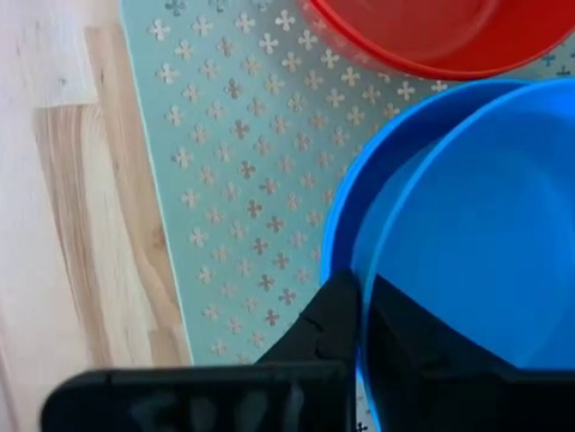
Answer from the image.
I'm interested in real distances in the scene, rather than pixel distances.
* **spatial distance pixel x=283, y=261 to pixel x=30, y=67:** 0.228 m.
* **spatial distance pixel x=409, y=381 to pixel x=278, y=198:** 0.109 m.
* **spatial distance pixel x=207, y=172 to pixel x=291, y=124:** 0.039 m.
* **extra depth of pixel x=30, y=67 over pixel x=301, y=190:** 0.108 m.
